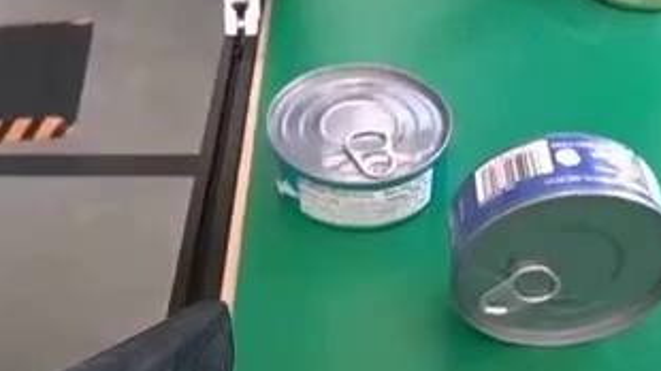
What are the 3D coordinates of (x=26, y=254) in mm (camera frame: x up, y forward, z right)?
(-132, 1380, -556)

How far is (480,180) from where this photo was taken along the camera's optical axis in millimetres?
246

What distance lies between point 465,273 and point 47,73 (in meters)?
1.722

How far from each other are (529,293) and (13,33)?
1920 millimetres

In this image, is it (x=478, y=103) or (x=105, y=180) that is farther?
(x=105, y=180)

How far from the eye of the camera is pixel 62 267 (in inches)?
53.12

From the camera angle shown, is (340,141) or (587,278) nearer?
(587,278)

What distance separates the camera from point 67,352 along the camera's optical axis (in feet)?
3.997

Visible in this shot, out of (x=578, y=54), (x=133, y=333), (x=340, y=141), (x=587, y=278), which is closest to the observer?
(x=587, y=278)

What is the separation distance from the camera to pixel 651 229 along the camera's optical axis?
229 millimetres

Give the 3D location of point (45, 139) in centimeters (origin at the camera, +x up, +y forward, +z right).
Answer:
(9.5, 161.5, -60.4)

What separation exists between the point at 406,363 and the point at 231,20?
0.869ft

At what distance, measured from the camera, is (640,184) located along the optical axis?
22.6 centimetres

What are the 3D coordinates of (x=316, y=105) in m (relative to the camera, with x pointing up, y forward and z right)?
(0.038, 0.338, -0.005)

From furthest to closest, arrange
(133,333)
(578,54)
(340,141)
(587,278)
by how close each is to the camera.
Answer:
1. (133,333)
2. (578,54)
3. (340,141)
4. (587,278)

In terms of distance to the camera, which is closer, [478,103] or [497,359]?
[497,359]

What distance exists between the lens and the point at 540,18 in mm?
452

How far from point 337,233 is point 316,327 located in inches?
2.05

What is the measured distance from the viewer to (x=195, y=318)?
0.100m

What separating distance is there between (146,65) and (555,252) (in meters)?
1.674

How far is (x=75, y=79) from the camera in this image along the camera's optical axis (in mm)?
1765

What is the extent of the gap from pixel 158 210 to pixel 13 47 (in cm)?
72.2

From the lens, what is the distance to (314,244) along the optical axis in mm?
322
